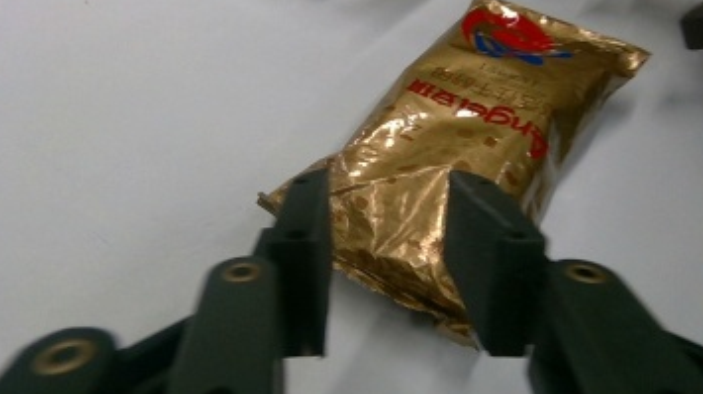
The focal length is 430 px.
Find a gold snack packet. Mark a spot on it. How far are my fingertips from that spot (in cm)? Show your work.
Where the fingertips would meet: pixel (399, 240), depth ≈ 11.2 cm
Gold snack packet: pixel (488, 107), depth ≈ 17.3 cm
Ahead = object depth − fingertip depth = 17.3 − 11.2 = 6.1 cm
Right of the fingertips ≈ 4.2 cm
Down from the fingertips ≈ -5.0 cm
Distance = √(ahead² + right² + down²) = √(6.1² + 4.2² + (-5.0)²) = 8.9 cm
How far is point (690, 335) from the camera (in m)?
0.155
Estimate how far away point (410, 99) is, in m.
0.179
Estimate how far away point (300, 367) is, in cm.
14.3
